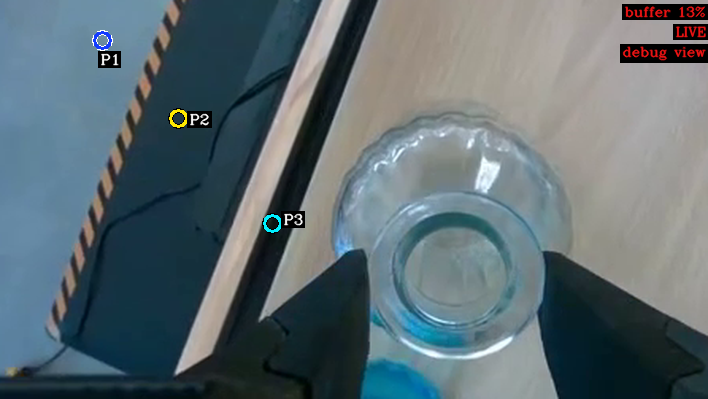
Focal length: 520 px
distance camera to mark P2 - 1270 millimetres
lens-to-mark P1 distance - 1341 millimetres
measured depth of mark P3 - 359 millimetres
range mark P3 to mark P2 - 1000 millimetres
